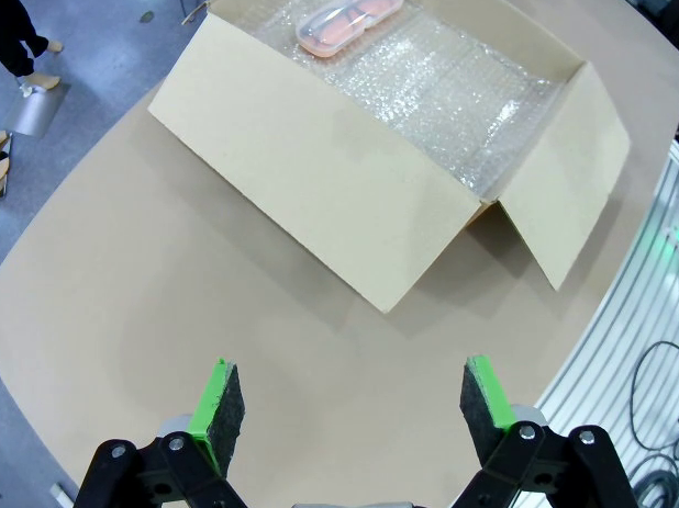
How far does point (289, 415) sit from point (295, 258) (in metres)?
0.161

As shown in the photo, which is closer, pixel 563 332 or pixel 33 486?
pixel 563 332

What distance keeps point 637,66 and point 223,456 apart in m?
0.772

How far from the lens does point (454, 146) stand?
1.389 ft

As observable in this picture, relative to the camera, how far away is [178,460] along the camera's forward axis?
8.3 centimetres

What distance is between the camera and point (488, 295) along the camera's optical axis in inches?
15.92

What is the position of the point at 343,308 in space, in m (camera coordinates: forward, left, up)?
(0.398, -0.004, -0.055)

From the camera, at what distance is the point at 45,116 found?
1454 mm

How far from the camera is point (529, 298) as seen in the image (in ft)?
1.327

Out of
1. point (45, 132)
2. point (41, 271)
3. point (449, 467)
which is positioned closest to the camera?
point (449, 467)

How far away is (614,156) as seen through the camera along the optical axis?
0.374 meters

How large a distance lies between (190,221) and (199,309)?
98mm

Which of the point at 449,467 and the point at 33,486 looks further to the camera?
the point at 33,486

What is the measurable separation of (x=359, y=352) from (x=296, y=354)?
0.064m

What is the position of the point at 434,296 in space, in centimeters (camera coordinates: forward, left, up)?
(40.3, -9.8, -4.4)

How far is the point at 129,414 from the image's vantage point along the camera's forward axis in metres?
0.367

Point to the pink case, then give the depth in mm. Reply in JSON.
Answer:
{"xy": [349, 21], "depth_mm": 439}

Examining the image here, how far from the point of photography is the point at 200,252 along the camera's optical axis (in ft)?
1.335
